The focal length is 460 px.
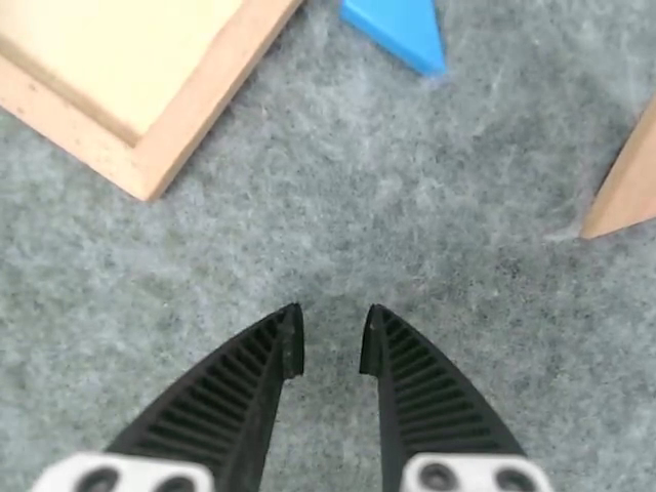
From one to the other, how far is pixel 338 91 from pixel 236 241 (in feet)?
0.168

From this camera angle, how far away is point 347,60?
0.432 feet

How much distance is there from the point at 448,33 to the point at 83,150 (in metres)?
0.105

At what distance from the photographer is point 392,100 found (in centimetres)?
13.4

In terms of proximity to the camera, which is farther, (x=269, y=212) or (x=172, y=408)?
(x=269, y=212)

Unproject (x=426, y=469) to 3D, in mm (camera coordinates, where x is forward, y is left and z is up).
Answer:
(75, -17, -37)

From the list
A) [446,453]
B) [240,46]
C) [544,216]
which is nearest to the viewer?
[446,453]

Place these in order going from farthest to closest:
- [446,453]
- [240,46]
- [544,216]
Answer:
[544,216] > [240,46] > [446,453]

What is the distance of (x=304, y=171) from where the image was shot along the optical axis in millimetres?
132

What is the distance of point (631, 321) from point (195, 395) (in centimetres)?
13.8

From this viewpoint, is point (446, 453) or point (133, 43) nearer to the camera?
point (446, 453)

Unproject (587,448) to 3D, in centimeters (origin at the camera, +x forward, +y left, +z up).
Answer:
(15.1, -8.6, -6.7)

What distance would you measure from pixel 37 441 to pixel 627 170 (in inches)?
7.20

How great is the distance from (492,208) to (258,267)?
72 mm

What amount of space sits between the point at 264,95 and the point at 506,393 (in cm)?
11.6

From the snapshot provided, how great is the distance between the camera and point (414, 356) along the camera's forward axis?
4.27 inches

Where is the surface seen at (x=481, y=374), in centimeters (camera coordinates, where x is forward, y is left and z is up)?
(14.4, -4.9, -4.1)

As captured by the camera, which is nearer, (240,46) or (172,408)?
(172,408)

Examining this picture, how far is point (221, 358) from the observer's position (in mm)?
99

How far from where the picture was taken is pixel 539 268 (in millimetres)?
144

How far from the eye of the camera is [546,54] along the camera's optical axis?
0.140 m

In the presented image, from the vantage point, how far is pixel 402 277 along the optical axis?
0.138m

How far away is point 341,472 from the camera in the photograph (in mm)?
139
